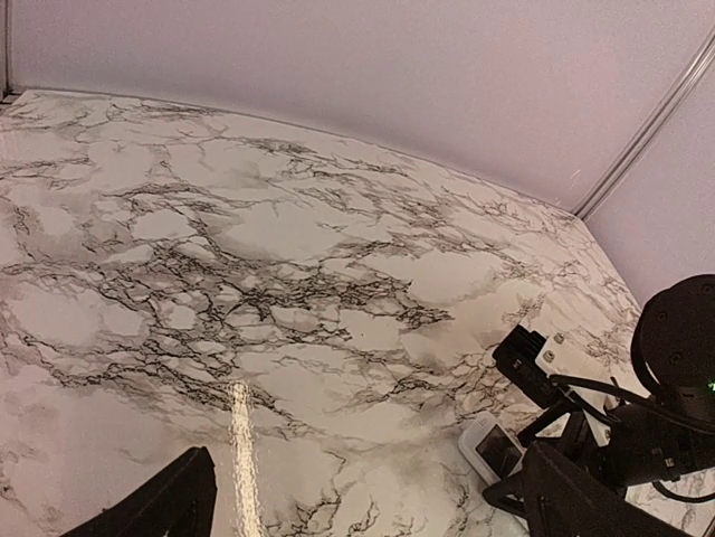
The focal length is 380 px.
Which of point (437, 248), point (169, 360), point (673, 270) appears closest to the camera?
point (169, 360)

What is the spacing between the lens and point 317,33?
44.5 centimetres

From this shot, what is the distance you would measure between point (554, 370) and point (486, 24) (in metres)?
0.501

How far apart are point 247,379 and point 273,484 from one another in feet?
0.245

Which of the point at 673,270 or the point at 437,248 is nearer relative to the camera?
the point at 437,248

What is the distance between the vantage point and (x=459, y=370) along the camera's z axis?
33.2cm

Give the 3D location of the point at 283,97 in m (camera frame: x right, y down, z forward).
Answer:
(-0.120, -0.264, 0.509)

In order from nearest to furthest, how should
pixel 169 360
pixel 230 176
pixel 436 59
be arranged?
pixel 169 360 → pixel 230 176 → pixel 436 59

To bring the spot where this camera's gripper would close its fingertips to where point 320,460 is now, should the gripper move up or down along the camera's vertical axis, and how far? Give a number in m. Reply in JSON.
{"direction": "down", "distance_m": 0.068}

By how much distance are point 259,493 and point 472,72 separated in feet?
2.016

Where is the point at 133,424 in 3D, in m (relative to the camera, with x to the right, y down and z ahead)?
(-0.142, 0.091, 0.191)

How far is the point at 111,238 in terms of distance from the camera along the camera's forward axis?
26.7 cm

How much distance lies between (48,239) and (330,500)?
297 millimetres

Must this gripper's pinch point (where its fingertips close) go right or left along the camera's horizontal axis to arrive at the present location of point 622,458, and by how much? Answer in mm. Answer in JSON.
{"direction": "right", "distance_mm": 159}

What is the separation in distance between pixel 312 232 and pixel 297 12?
31.2cm

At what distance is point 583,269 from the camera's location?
2.026 ft

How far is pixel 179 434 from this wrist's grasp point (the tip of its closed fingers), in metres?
0.165

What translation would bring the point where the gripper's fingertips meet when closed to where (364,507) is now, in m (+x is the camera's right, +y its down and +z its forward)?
(-0.001, 0.099, 0.125)

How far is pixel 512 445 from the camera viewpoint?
0.888 feet

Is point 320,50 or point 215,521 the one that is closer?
point 215,521

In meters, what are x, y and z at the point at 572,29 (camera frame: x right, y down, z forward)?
(0.355, -0.420, 0.482)

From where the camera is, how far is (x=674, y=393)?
0.130 meters

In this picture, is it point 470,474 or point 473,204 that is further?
point 473,204

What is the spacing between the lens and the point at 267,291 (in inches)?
11.97

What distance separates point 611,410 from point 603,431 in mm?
22

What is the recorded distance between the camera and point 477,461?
0.263m

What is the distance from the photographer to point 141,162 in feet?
1.107
